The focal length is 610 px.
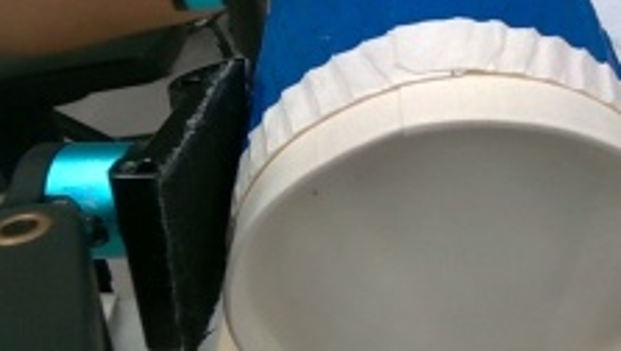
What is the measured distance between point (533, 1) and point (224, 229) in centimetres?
5.6

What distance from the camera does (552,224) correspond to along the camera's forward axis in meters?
0.073

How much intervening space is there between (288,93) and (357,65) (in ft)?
0.034

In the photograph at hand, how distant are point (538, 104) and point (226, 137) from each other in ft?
0.157

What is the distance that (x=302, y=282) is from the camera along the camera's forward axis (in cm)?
8.2

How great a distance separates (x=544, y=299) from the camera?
8.0cm

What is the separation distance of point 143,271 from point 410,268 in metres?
0.034

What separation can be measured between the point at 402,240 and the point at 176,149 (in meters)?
0.031

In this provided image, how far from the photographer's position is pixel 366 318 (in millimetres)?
85

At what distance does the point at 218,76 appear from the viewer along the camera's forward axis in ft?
0.317

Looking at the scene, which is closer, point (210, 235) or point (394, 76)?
point (394, 76)

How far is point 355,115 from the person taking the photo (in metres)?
0.067

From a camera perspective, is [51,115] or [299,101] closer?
[299,101]

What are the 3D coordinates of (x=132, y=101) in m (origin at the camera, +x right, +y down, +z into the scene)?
(-0.533, -0.228, 1.910)

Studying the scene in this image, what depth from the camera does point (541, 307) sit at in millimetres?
81

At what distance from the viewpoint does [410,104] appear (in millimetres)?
64

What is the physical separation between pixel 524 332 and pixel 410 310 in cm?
1.7

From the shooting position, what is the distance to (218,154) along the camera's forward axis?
9.1 cm

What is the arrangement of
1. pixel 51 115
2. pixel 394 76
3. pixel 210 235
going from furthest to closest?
pixel 51 115
pixel 210 235
pixel 394 76

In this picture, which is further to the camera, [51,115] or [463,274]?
[51,115]

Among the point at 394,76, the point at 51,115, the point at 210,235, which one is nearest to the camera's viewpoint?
the point at 394,76

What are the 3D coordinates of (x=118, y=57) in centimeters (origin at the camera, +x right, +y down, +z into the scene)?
(-13.4, -8.5, 44.4)

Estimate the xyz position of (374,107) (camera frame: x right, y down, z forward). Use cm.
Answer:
(0.7, -0.8, 6.6)
